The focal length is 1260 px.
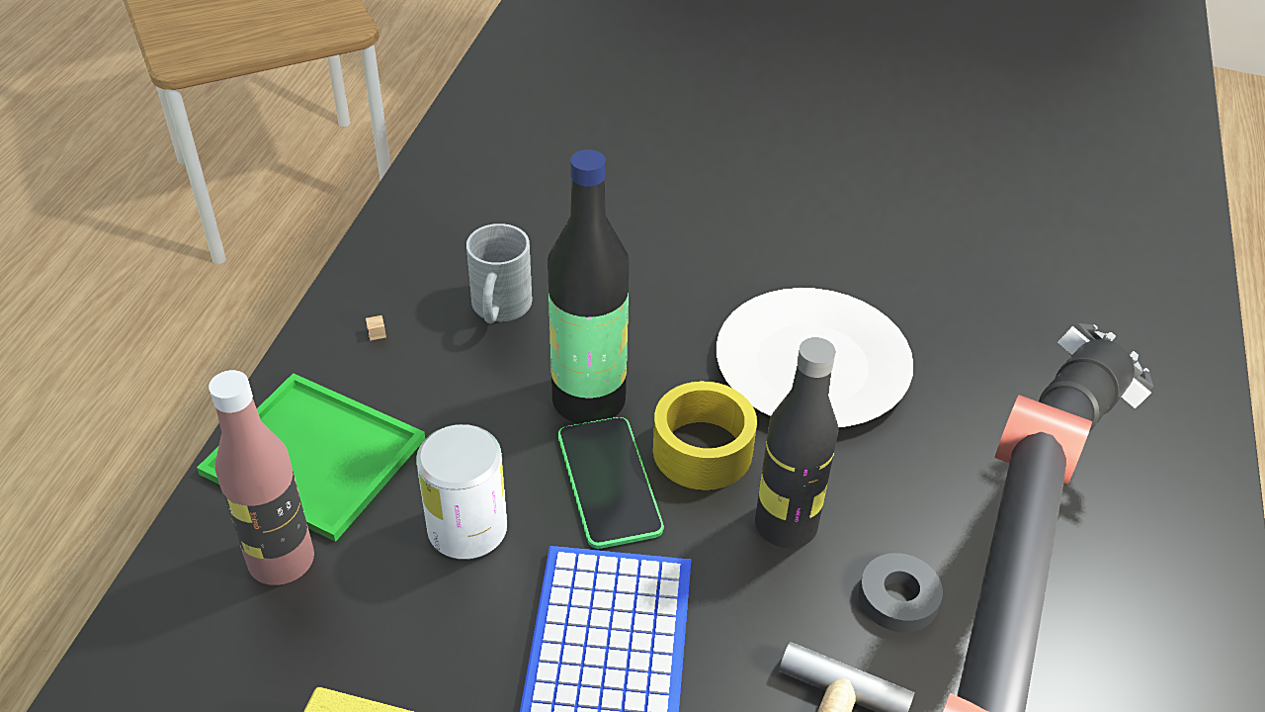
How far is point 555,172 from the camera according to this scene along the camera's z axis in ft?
5.13

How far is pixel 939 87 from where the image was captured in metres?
1.72

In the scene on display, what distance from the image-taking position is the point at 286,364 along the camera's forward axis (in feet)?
4.33

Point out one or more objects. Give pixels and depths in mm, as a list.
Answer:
- plate (832, 315): 1378 mm
- phone (610, 483): 1208 mm

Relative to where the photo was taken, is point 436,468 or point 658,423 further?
point 658,423

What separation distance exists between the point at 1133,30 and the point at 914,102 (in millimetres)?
402

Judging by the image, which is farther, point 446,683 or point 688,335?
point 688,335

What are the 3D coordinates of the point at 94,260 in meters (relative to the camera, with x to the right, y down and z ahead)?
(-1.141, -0.202, 2.664)

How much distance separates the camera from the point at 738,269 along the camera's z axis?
1443 millimetres

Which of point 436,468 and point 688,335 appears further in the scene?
point 688,335

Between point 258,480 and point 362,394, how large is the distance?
0.896 ft

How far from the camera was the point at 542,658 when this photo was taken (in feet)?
3.49

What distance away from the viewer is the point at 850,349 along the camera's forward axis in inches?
53.13

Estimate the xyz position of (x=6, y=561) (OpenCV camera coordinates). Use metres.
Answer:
(-1.058, 0.347, 2.124)

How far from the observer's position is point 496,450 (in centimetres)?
110.1

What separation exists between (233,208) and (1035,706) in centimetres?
221.7

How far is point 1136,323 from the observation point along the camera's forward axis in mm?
1394

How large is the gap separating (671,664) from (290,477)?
0.36m
